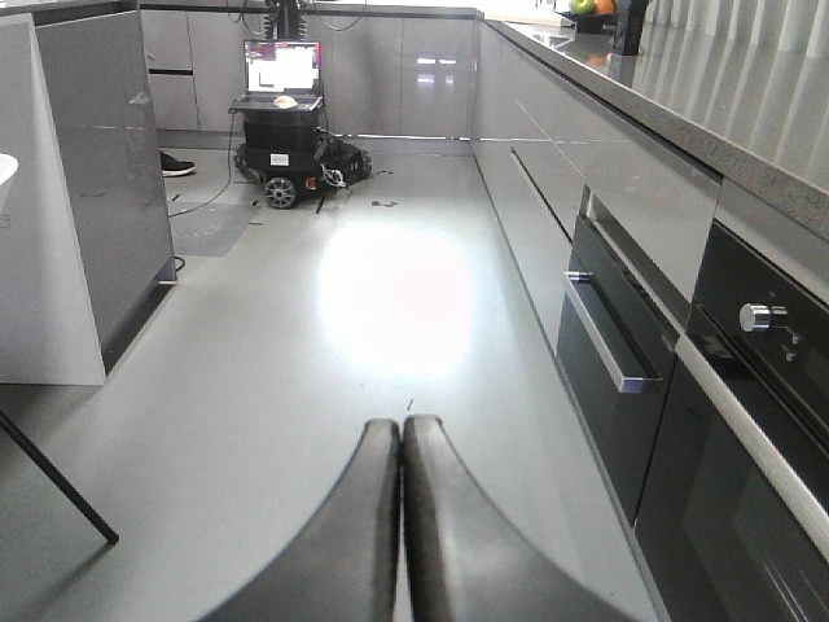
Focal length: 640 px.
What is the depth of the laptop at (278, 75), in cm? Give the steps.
Real size ≈ 33.1 cm
Endpoints: (246, 75), (319, 75)
Size in the image = 319 - 246 = 73 px
Depth = focal length · real size / size in the image = 640 · 33.1 / 73 = 290.2 cm
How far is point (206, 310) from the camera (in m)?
2.081
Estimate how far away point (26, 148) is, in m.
1.420
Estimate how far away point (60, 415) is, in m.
1.587
